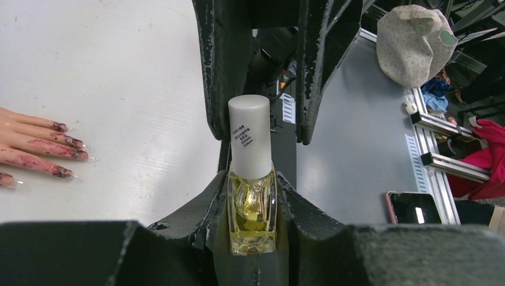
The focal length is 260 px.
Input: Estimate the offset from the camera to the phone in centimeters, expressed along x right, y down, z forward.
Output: (34.6, 13.4, 57.0)
